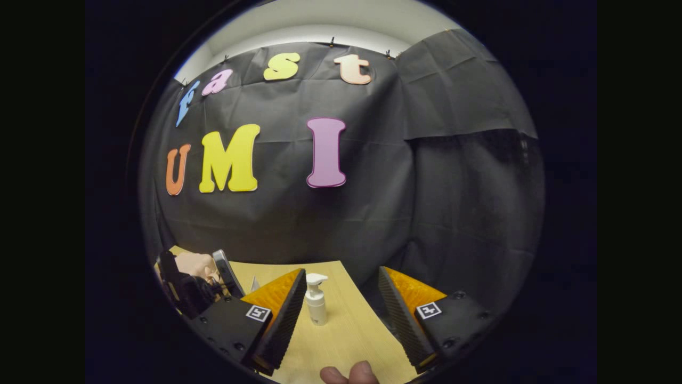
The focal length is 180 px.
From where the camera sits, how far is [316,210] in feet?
2.502

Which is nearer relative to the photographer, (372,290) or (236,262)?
(236,262)

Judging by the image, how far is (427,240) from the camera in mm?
792

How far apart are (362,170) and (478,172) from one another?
1.731 feet

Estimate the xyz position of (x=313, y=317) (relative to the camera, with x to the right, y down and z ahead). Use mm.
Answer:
(-63, 333, 381)

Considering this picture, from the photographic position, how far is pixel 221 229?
2.266 ft

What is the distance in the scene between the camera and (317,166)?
71.8 centimetres

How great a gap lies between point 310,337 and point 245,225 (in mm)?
587

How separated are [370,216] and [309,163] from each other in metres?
0.394

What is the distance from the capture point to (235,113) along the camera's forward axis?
24.12 inches

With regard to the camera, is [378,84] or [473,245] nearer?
[473,245]

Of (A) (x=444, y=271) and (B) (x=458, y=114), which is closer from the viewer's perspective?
(B) (x=458, y=114)

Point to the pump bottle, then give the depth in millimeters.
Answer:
(316, 298), 365 millimeters

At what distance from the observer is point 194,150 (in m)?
0.602

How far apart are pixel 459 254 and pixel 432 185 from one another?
1.284ft

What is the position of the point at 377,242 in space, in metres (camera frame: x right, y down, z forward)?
(0.208, 0.196, 0.863)

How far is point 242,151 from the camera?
2.137 feet

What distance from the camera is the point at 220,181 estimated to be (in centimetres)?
65.7
